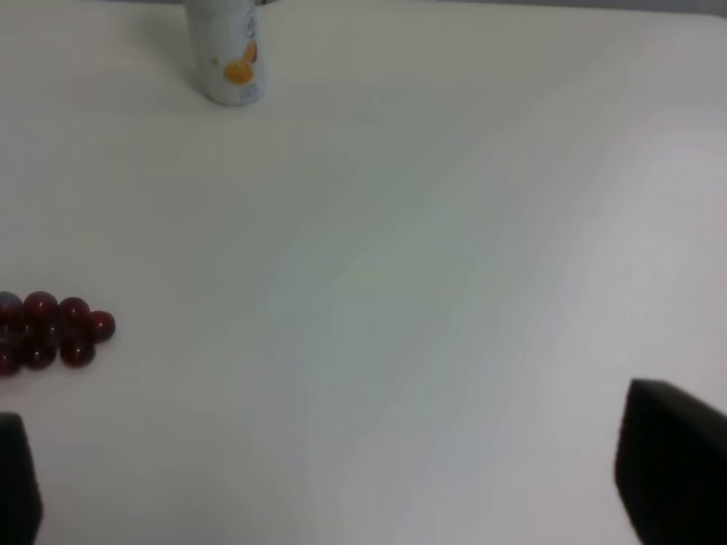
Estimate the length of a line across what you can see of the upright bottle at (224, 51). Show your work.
Real span: about 4.8 cm
Edge pixels: (193, 55), (258, 48)
Apparent span = sqrt((258 - 193)^2 + (55 - 48)^2) = 65 px
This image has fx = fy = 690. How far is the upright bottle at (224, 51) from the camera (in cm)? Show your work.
Distance = focal length * real span / apparent span = 690 * 4.8 / 65 = 51.0 cm
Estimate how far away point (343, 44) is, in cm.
57.9
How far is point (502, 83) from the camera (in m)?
0.552
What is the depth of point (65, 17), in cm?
59.7
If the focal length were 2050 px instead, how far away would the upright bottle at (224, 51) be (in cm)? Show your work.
Distance = focal length * real span / apparent span = 2050 * 4.8 / 65 = 151.4 cm
